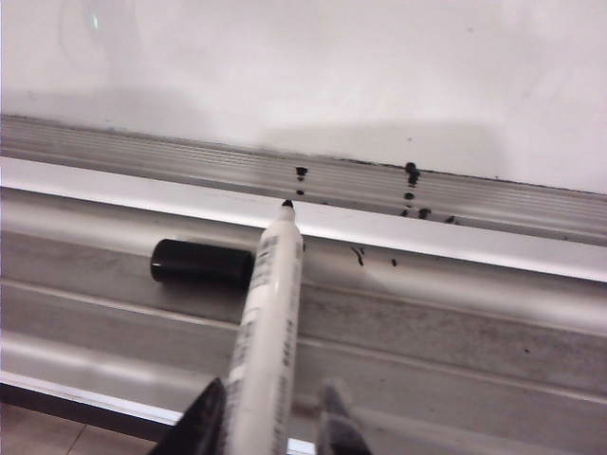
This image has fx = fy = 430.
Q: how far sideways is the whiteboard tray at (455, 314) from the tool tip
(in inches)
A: right 2.2 inches
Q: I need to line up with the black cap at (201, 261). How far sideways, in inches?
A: left 1.1 inches
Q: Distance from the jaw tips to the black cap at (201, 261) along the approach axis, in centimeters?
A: approximately 5.6 centimeters
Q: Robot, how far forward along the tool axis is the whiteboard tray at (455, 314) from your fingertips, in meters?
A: approximately 0.042 meters
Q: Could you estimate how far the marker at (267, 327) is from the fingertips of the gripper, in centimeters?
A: approximately 1.5 centimeters
